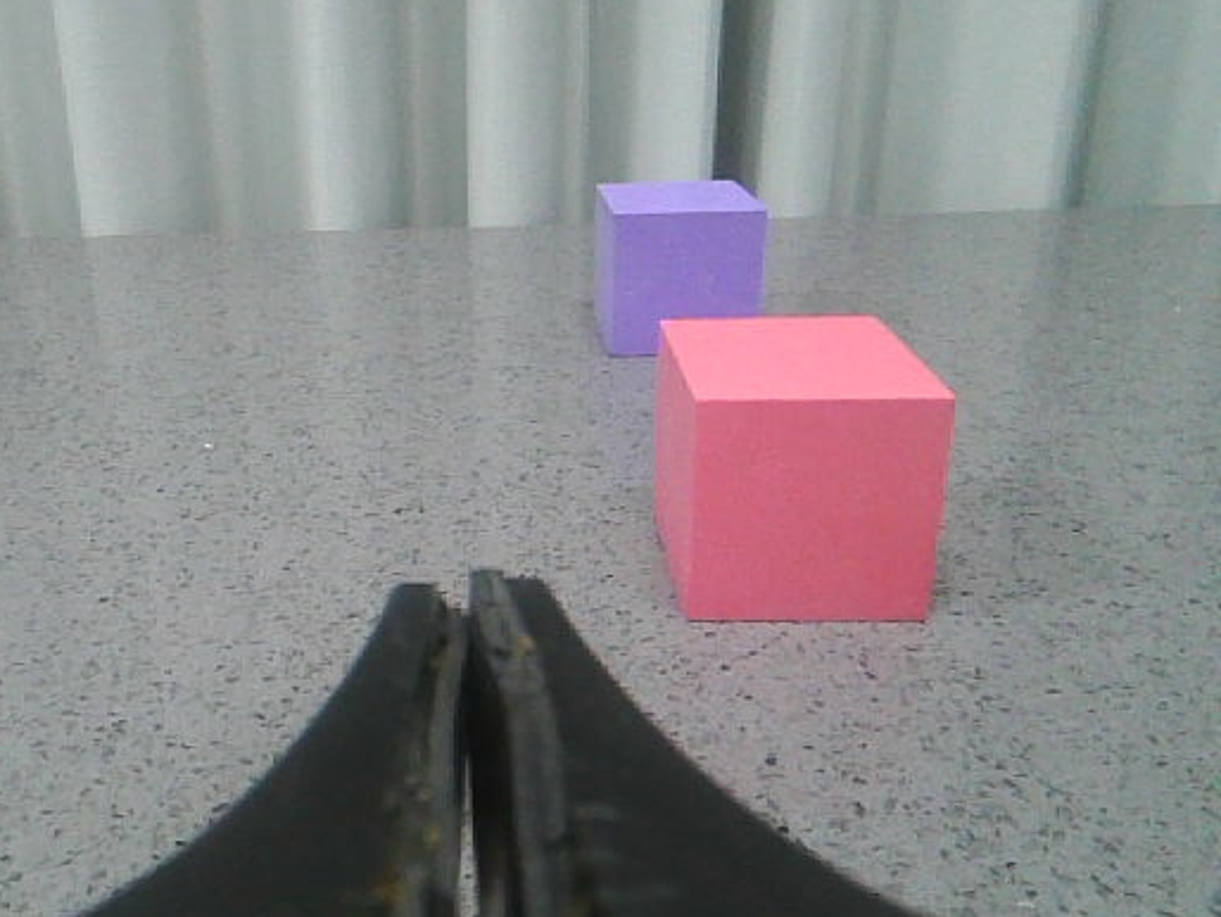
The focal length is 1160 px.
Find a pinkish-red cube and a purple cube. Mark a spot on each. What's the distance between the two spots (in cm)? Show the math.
Pinkish-red cube: at (801, 424), depth ≈ 27.5 cm
Purple cube: at (680, 243), depth ≈ 46.3 cm
Gap in the image plane ≈ 6.7 cm
Depth gap = 46.3 - 27.5 = 18.8 cm
Distance = √(gap in the image plane² + depth gap²) = √(6.7² + 18.8²) = 20.0 cm
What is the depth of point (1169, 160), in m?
0.728
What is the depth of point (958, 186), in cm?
72.1
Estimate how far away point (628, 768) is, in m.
0.081
